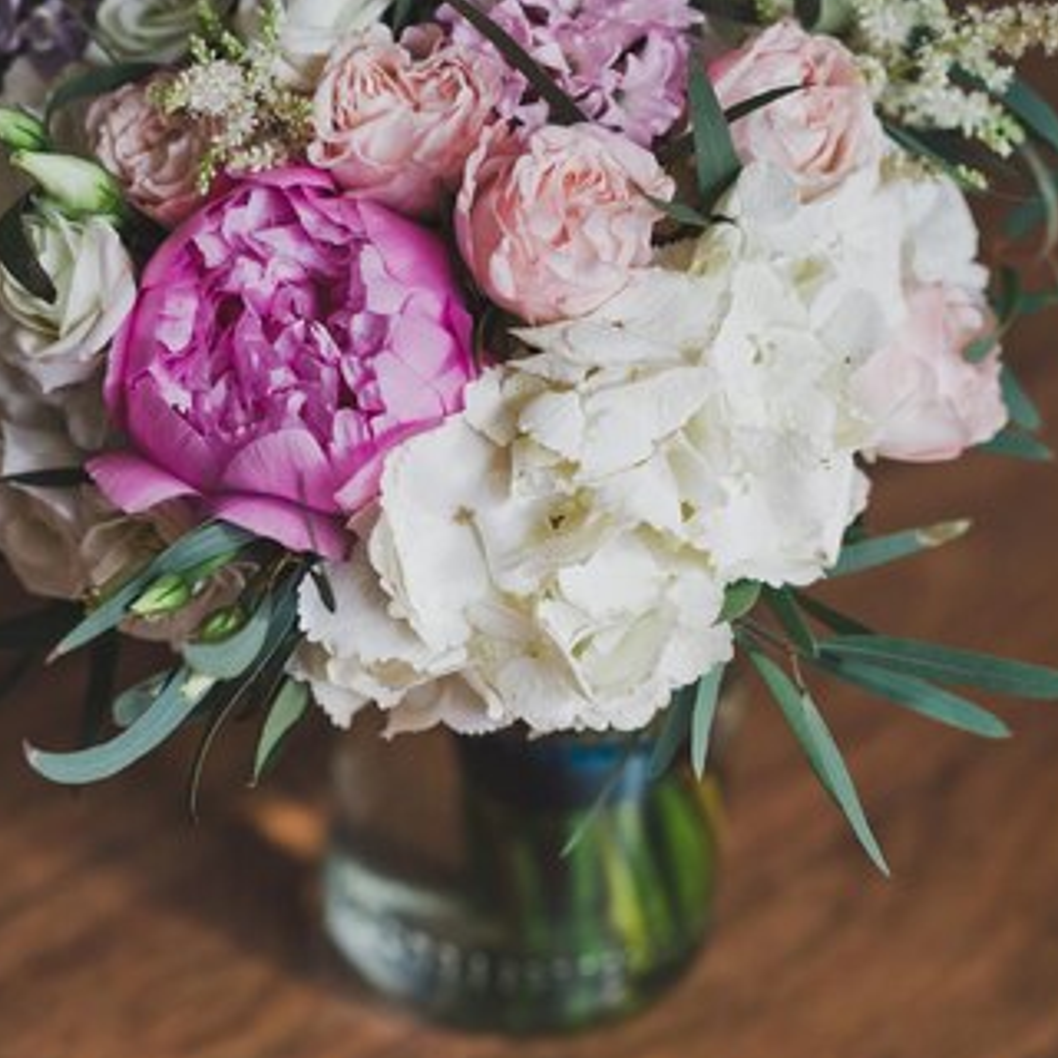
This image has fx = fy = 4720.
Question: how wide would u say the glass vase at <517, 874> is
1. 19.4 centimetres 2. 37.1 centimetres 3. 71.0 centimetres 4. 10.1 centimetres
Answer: 4

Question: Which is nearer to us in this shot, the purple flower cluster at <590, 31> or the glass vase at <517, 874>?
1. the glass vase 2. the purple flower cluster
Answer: 2

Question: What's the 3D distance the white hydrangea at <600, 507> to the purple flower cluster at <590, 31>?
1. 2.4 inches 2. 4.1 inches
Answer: 2

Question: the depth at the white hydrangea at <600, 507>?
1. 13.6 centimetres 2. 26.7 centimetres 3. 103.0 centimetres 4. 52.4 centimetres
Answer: 3

